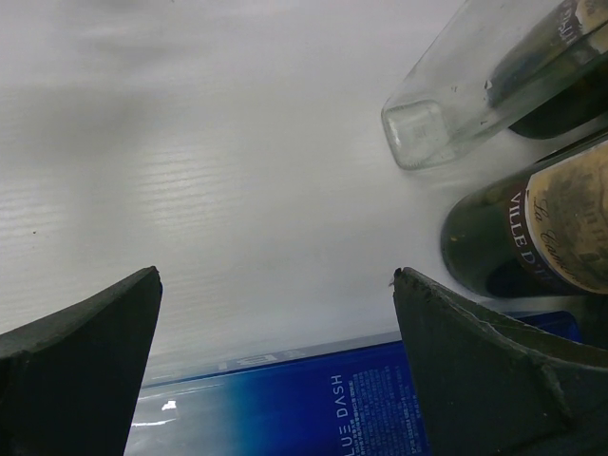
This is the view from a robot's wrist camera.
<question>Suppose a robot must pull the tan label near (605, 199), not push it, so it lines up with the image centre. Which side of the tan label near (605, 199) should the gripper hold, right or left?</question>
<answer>left</answer>
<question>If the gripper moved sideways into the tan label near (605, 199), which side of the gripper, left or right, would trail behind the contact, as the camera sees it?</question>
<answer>left</answer>
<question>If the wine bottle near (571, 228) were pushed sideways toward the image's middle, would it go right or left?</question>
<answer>left</answer>
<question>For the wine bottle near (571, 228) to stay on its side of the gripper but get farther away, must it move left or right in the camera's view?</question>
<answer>right</answer>
